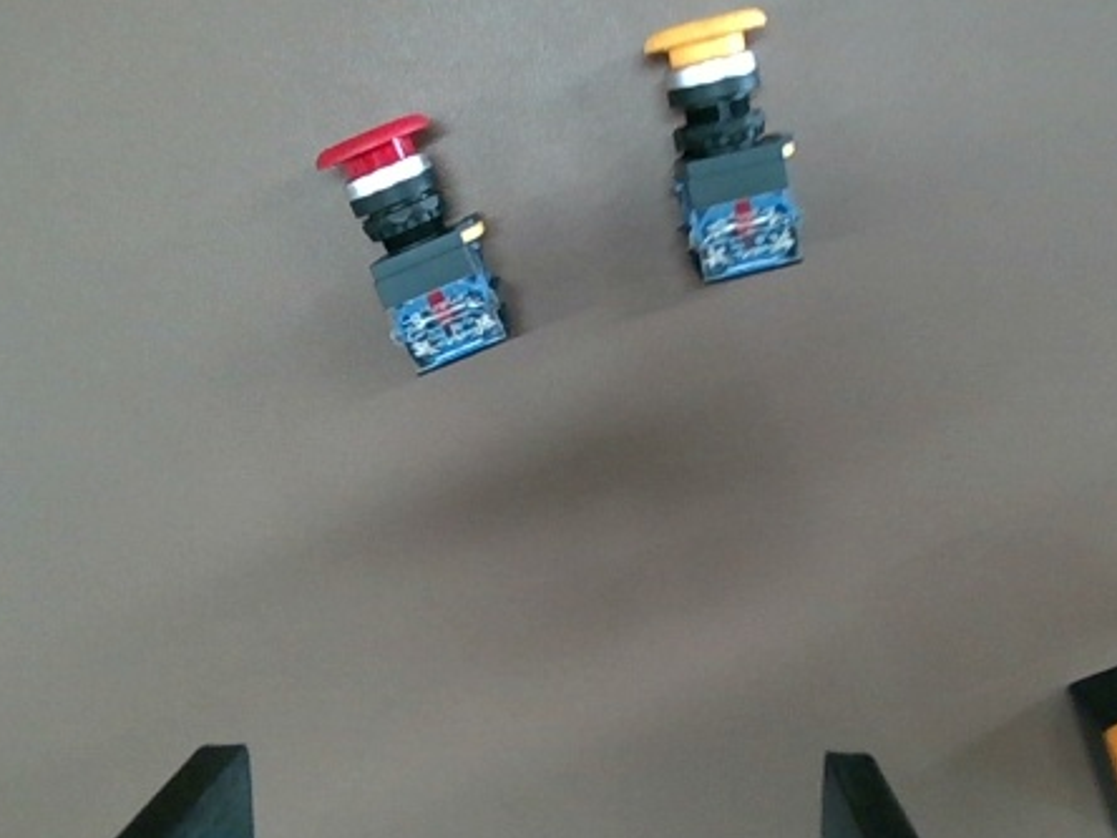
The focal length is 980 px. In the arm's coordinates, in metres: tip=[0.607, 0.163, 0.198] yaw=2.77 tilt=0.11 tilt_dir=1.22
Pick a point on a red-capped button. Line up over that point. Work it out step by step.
Red-capped button: at (383, 144)
Where the gripper would land: (574, 466)
Error right in the picture ≈ -0.057 m
Error up in the picture ≈ 0.112 m
Picture right, in the arm's axes = (cos(yaw), sin(yaw)) = (cos(2.77), sin(2.77)) = (-0.932, 0.363)
Picture up, in the arm's axes = (-sin(yaw), cos(yaw)) = (-0.363, -0.932)
Move = error right × picture right + error up × picture up = -0.057 × (-0.932, 0.363) + 0.112 × (-0.363, -0.932) = (0.012, -0.125) m
Goal = tip + move = (0.607, 0.163) + (0.012, -0.125) = (0.619, 0.038) m
Distance to move = √(0.012² + (-0.125)²) = 0.126 m
Lined up before moving (within 0.02 m)? 0.126 ≥ 0.02, so no
